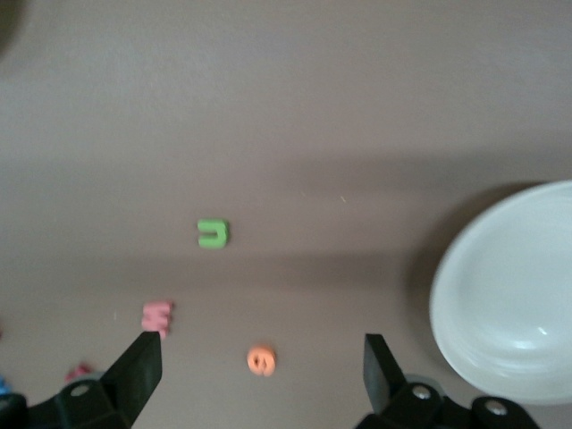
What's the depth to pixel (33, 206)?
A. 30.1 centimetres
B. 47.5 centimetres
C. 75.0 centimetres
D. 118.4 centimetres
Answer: A
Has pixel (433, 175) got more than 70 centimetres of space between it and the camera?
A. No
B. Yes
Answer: A
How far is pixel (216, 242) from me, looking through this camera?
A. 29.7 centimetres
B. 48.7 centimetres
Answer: A
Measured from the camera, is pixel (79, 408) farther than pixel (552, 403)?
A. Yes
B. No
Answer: B
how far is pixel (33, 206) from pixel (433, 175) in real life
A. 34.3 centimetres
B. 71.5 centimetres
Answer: A
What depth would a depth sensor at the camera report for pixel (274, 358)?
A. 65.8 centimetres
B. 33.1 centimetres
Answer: B
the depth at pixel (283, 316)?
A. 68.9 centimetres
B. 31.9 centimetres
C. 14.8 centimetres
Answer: B
